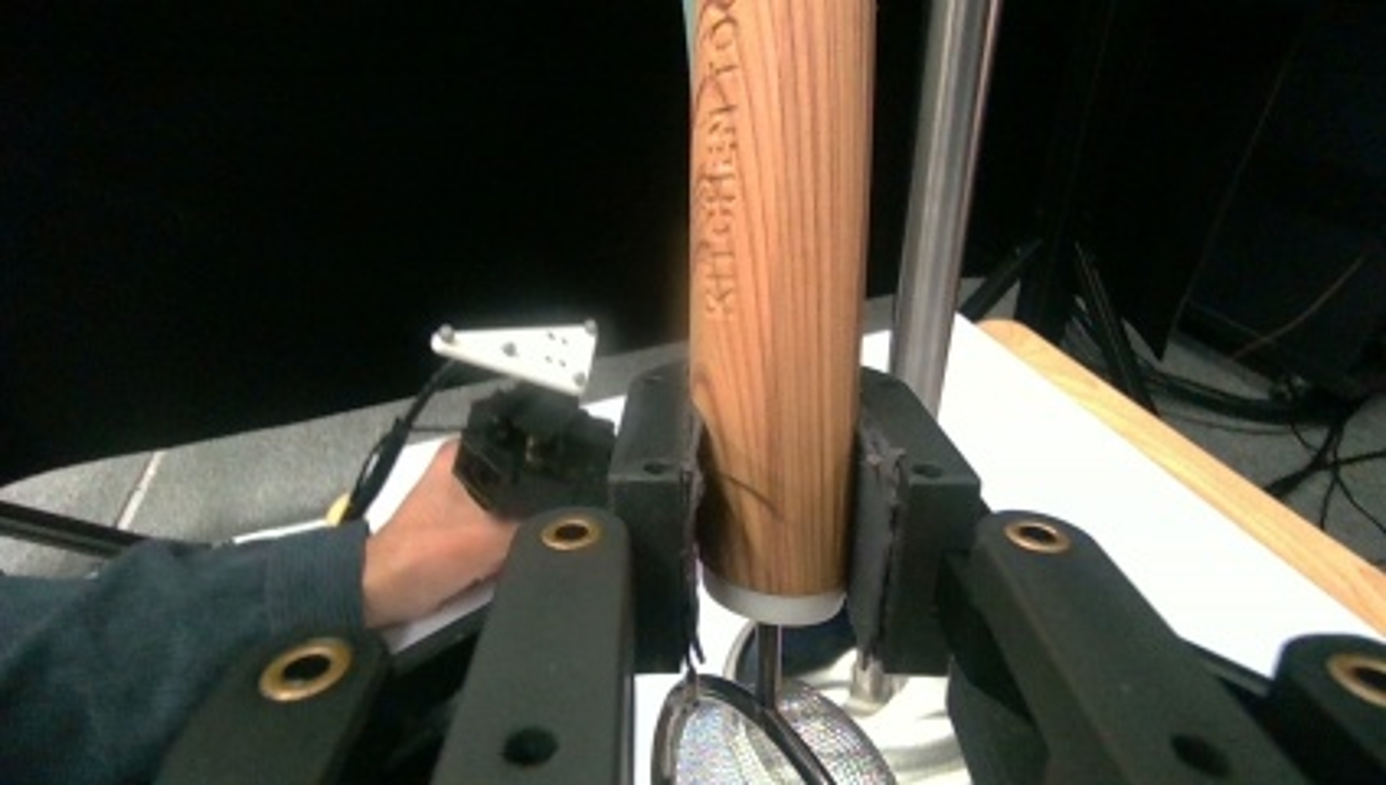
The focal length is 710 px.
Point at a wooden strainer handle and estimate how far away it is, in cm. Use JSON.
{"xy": [782, 279], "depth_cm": 8.4}
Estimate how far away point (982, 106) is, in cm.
18.2
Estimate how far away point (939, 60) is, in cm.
17.7
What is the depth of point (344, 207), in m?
1.10
